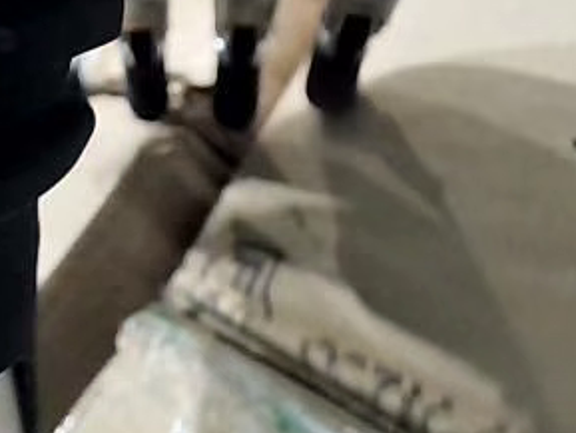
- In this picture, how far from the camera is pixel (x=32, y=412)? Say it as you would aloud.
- nine centimetres
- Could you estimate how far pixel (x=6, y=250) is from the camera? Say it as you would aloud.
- seven centimetres
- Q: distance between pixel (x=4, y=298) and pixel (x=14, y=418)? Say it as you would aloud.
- two centimetres
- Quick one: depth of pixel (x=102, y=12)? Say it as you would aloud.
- six centimetres
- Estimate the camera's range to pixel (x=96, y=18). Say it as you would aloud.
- six centimetres
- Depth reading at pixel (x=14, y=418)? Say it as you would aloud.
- eight centimetres
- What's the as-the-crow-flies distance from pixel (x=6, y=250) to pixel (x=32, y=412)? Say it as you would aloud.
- three centimetres
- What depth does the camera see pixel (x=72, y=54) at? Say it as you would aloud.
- six centimetres
